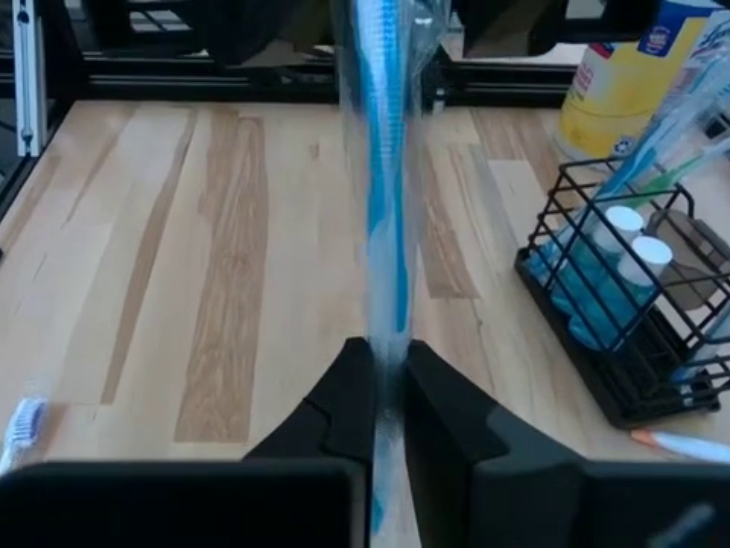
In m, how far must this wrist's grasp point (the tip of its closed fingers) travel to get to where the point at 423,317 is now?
0.273

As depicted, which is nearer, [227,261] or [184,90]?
[227,261]

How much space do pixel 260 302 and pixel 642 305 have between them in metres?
0.256

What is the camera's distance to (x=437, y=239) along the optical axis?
438 millimetres

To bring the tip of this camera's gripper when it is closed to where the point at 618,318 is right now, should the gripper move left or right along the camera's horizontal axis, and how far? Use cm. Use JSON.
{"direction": "right", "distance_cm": 15.7}

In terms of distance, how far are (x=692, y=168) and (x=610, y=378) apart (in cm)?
14.8

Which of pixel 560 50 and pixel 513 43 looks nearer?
pixel 513 43

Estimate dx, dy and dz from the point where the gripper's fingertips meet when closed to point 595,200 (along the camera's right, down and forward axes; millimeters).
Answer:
(144, -67, 217)

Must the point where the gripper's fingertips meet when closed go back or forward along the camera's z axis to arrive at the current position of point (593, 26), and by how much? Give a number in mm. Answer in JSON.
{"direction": "forward", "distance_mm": 61}

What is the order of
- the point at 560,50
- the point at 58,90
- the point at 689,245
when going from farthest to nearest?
the point at 560,50 → the point at 58,90 → the point at 689,245

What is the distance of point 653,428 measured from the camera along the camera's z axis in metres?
0.332

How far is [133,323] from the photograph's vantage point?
353 millimetres

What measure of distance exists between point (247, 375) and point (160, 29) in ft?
0.751

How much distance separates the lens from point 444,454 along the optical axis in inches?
2.67

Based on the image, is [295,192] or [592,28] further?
[295,192]

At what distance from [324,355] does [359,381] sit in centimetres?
27.1

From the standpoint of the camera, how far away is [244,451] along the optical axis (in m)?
0.298

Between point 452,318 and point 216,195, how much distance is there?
242 mm

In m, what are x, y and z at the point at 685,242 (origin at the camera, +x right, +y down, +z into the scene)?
(0.206, -0.020, 0.327)

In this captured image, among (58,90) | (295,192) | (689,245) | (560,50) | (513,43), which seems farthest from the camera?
(560,50)

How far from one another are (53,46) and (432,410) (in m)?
0.598

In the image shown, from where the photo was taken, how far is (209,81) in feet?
1.819

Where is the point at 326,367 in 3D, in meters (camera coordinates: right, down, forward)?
(-0.027, 0.065, 0.343)

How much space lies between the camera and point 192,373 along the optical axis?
0.330 meters

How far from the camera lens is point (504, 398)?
33.9 centimetres

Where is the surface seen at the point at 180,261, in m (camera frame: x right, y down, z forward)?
(-0.152, -0.011, 0.397)

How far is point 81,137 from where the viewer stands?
19.51 inches
